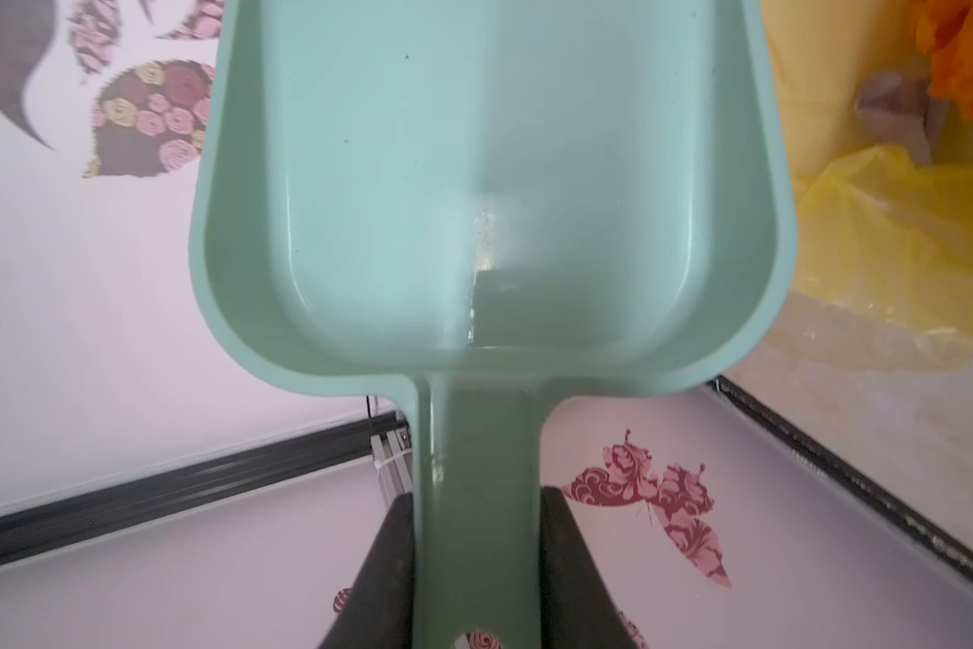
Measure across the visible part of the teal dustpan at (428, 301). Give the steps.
Physical size ≈ 13.0 cm
Opposite edges: (200, 308), (787, 291)
Size in the image = √((787 - 200)² + (308 - 291)²) = 587 px
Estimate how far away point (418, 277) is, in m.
0.130
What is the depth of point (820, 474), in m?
0.497
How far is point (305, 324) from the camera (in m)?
0.128
